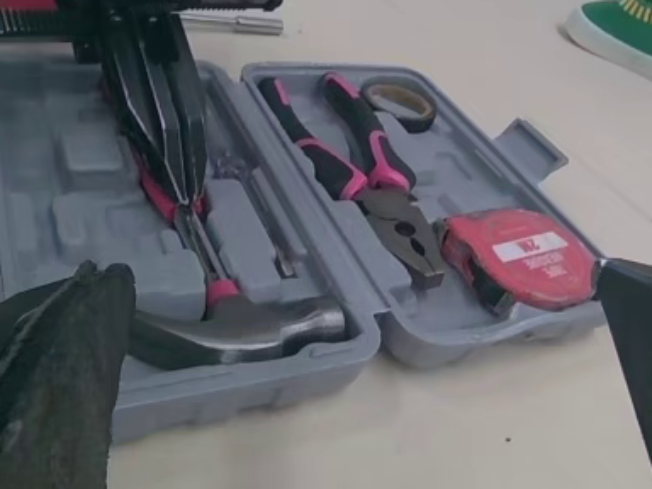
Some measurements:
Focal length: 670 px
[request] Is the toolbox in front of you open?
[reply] Yes, the grey toolbox is lying open.
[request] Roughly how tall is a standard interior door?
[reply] About 2 metres
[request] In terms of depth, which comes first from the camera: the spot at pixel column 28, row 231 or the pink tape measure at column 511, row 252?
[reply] The spot at pixel column 28, row 231.
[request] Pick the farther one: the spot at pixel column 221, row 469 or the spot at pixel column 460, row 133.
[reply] The spot at pixel column 460, row 133.
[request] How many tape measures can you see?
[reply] Just one
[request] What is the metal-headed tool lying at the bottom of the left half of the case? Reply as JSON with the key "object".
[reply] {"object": "hammer"}
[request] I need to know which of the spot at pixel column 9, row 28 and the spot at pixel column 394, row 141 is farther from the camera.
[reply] The spot at pixel column 394, row 141.
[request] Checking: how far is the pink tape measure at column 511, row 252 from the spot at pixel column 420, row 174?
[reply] 0.067 m.
